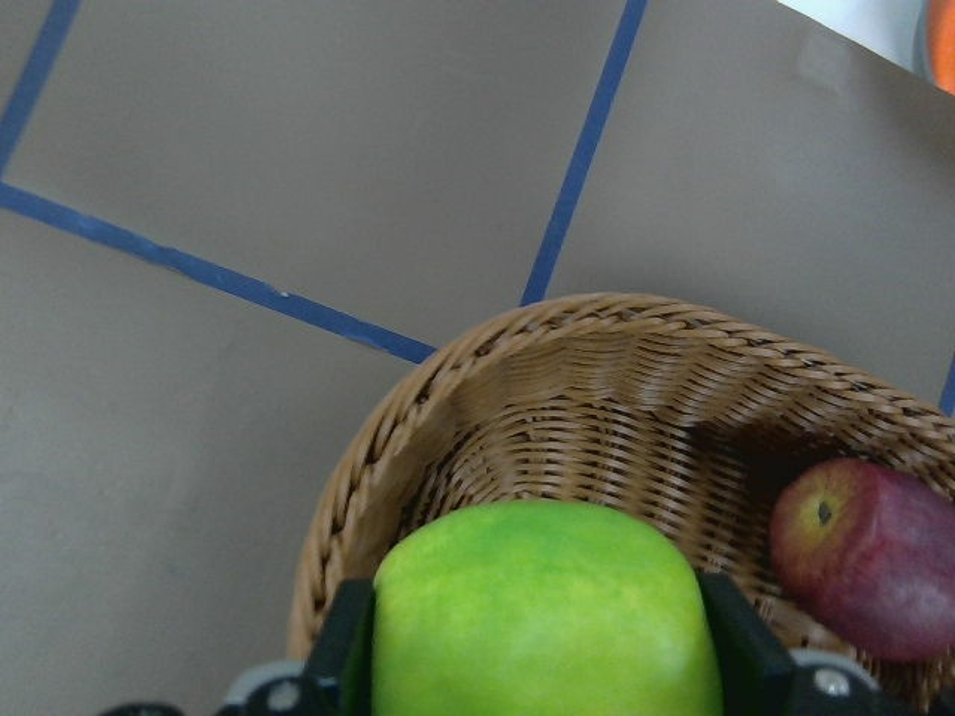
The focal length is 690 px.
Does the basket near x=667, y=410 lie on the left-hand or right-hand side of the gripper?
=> Right.
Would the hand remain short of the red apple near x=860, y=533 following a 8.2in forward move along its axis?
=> no
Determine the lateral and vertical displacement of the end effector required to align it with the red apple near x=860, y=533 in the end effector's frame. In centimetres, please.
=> To line the gripper up with the red apple near x=860, y=533 in its own frame, it should move 13.8cm to the right and 2.4cm down.
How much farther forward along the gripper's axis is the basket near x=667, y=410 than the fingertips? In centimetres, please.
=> Approximately 16.6cm.
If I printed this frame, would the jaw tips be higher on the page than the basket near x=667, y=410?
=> No.
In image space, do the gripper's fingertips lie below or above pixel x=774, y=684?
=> The gripper's fingertips appear above pixel x=774, y=684 in the photo.
